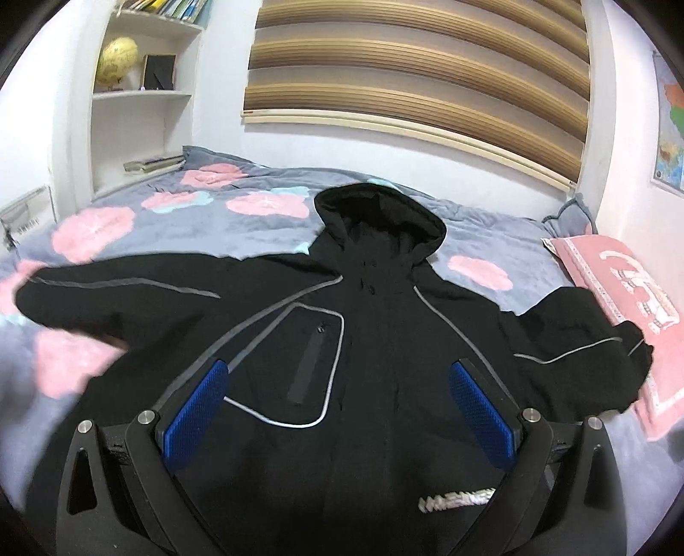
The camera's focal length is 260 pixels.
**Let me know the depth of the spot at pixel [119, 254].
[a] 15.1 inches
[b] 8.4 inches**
a

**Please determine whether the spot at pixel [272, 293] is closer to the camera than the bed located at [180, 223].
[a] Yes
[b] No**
a

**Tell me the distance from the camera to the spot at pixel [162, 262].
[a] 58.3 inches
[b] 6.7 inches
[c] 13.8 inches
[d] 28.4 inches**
c

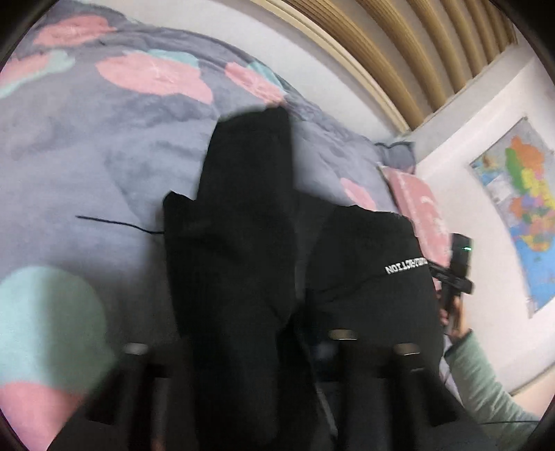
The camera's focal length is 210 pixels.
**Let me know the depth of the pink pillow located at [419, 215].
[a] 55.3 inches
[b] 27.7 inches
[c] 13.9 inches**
b

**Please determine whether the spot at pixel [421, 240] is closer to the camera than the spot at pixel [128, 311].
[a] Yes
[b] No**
b

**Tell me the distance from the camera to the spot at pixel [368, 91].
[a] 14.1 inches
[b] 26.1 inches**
b

